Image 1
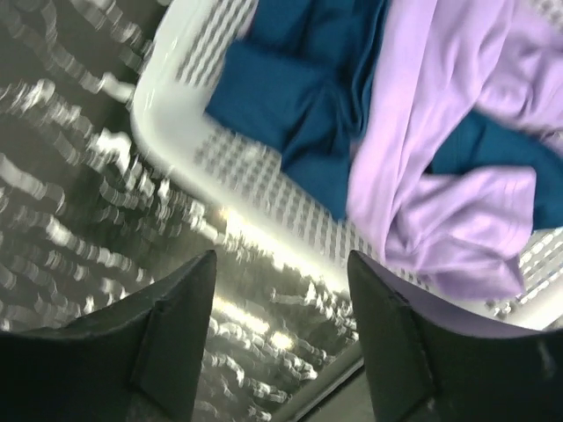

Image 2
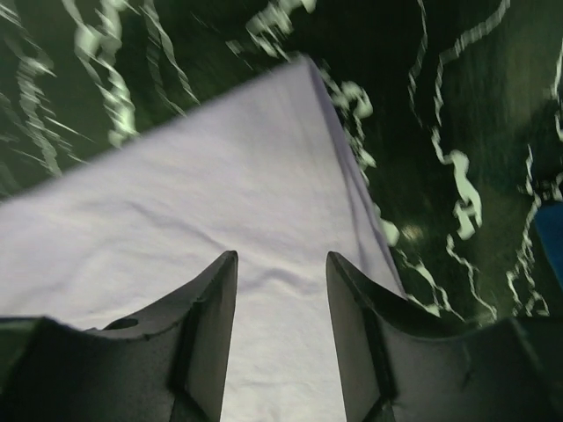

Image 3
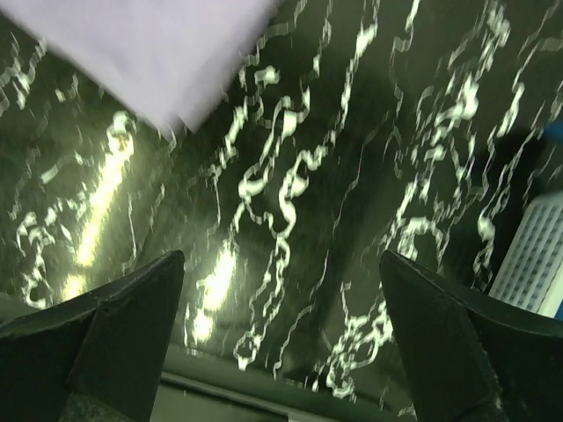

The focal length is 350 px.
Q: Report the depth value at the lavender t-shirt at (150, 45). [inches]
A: 11.5
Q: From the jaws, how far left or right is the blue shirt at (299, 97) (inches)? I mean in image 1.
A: 0.5 right
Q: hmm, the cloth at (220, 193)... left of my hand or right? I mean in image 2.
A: left
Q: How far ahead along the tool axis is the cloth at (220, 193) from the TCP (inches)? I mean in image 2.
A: 2.8
